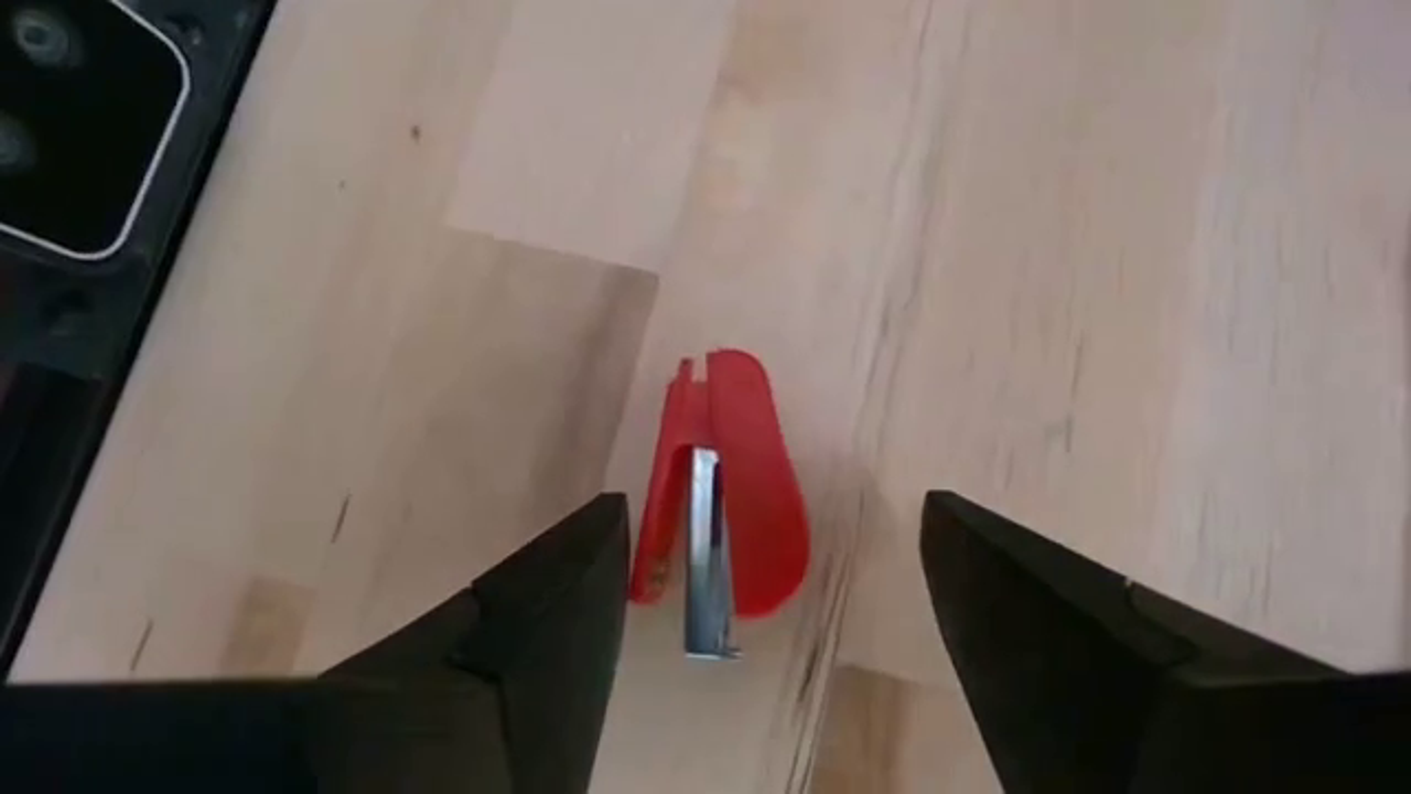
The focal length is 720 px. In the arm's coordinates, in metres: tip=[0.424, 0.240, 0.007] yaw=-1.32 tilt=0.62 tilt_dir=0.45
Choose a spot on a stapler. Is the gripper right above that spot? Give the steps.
Stapler: at (722, 508)
Where the gripper would land: (788, 520)
Error right in the image ≈ -0.009 m
Error up in the image ≈ 0.001 m
Image right, in the arm's axes = (cos(yaw), sin(yaw)) = (cos(-1.32), sin(-1.32)) = (0.248, -0.969)
Image up, in the arm's axes = (-sin(yaw), cos(yaw)) = (0.969, 0.248)
Move = error right * image right + error up * image up = -0.009 * (0.248, -0.969) + 0.001 * (0.969, 0.248) = (-0.001, 0.009) m
Target = tip + move = (0.424, 0.240) + (-0.001, 0.009) = (0.423, 0.249) m
Distance to move = sqrt((-0.001)^2 + 0.009^2) = 0.009 m
Lined up (within 0.02 m)? 0.009 < 0.02, so yes
